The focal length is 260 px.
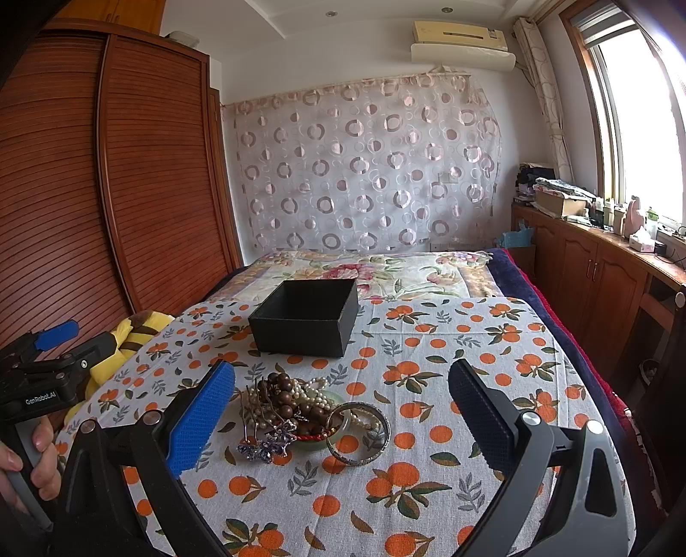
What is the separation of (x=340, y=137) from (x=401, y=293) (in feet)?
5.019

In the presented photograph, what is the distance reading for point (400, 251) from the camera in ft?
7.322

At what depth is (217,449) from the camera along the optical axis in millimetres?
210

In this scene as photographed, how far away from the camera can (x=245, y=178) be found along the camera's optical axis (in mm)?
2179

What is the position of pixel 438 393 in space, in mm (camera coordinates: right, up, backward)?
(104, -112, -255)

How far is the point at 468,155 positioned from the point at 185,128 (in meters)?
1.994

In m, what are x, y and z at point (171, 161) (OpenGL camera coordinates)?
(-0.794, 0.594, -0.939)

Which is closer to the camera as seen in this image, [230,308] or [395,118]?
[230,308]

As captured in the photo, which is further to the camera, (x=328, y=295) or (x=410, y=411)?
(x=328, y=295)

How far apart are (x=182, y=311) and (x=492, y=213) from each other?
7.543 ft

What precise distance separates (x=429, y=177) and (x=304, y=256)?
1.220 metres

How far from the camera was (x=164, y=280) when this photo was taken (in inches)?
37.91

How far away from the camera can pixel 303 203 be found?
2200 mm

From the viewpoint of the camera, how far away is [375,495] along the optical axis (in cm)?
16.2

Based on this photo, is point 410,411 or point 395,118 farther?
point 395,118

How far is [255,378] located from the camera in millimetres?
310

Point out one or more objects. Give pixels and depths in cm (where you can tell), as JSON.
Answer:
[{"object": "floral quilt", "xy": [369, 270], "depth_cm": 132.7}, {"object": "purple brooch", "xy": [266, 446], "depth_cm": 20.0}, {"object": "open black box", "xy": [305, 316]}, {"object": "silver bangle", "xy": [359, 433]}]

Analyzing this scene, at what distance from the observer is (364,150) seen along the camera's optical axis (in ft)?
6.325
